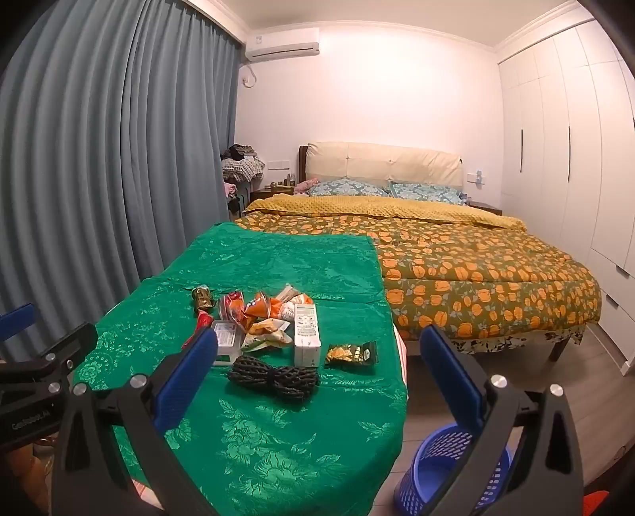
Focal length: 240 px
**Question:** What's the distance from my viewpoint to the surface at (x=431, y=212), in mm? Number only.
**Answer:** 1335

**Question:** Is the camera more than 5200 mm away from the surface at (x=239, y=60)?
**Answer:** Nope

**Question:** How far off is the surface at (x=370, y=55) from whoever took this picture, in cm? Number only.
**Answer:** 191.0

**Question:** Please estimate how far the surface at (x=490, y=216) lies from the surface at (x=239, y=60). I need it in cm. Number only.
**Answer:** 309.8

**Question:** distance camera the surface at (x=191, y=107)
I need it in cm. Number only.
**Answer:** 149.3

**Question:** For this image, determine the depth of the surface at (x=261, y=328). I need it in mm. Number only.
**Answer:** 381

